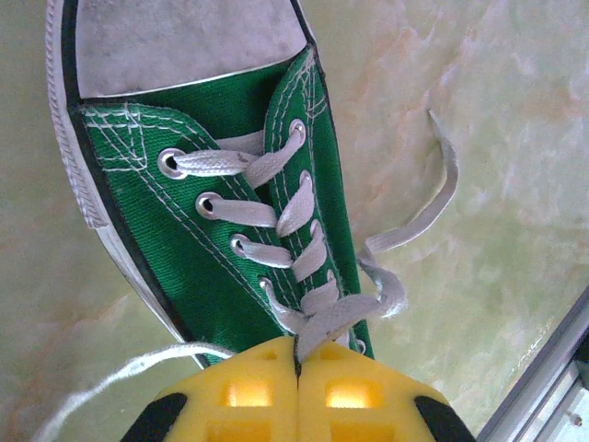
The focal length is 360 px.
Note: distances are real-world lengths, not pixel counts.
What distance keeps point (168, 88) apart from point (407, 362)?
204mm

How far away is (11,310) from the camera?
122mm

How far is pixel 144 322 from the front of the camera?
0.143m

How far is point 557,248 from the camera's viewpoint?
0.938ft

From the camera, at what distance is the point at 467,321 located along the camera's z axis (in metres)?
0.245

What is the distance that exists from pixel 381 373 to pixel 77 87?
10.3 centimetres

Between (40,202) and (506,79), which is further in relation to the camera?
(506,79)

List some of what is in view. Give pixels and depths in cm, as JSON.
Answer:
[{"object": "pale marbled table", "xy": [479, 110], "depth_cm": 21.6}]

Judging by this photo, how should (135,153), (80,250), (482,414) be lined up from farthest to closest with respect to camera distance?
(482,414), (80,250), (135,153)

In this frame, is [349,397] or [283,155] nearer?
[349,397]

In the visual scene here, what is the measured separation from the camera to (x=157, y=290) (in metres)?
0.119

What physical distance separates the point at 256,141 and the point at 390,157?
99mm

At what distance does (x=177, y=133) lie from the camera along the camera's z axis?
102 millimetres

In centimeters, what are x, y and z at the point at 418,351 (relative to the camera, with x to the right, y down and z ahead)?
(7.8, 8.2, 22.6)

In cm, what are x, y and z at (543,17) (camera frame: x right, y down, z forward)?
(16.0, -13.0, 23.0)

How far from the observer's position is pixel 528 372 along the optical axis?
298 millimetres

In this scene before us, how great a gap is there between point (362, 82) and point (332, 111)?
22mm

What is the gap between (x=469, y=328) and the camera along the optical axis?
0.813 feet
